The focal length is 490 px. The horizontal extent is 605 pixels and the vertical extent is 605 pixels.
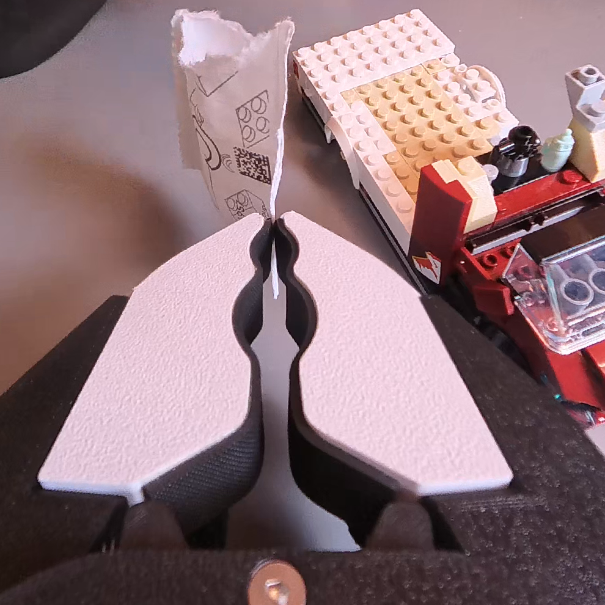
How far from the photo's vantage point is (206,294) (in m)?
0.095

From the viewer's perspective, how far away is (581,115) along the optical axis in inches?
5.48

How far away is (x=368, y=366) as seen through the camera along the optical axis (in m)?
0.083

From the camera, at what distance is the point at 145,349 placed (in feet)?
0.275

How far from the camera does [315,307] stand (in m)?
0.094

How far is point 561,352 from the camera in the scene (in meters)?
0.129
